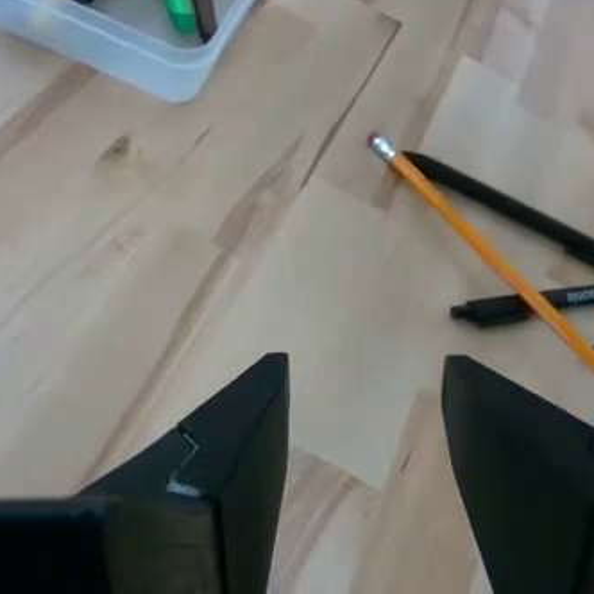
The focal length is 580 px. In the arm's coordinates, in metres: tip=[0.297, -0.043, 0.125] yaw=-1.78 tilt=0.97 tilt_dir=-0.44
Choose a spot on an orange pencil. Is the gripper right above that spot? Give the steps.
Orange pencil: at (507, 272)
Going straight down, the gripper lands at: (234, 512)
Error right in the picture ≈ 0.120 m
Error up in the picture ≈ 0.114 m
Picture right, in the arm's axes = (cos(yaw), sin(yaw)) = (cos(-1.78), sin(-1.78)) = (-0.208, -0.978)
Picture up, in the arm's axes = (-sin(yaw), cos(yaw)) = (0.978, -0.208)
Move = error right · picture right + error up · picture up = 0.120 · (-0.208, -0.978) + 0.114 · (0.978, -0.208) = (0.087, -0.141) m
Target = tip + move = (0.297, -0.043) + (0.087, -0.141) = (0.384, -0.184) m
Length of the move = √(0.087² + (-0.141)²) = 0.166 m
Lined up (within 0.02 m)? 0.166 ≥ 0.02, so no
